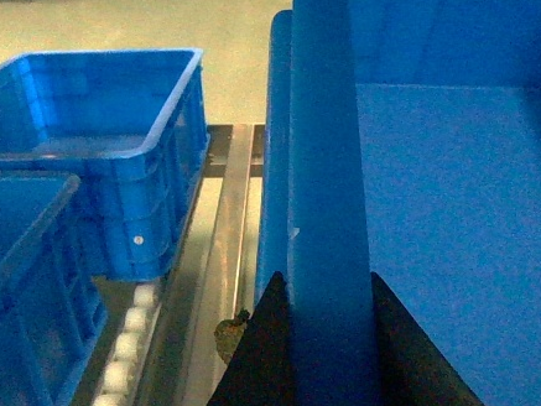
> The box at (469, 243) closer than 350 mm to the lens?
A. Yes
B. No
A
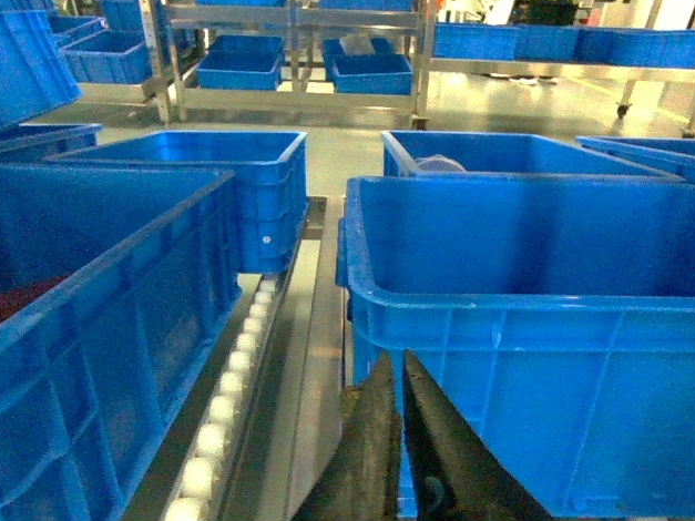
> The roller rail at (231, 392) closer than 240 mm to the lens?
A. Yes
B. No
B
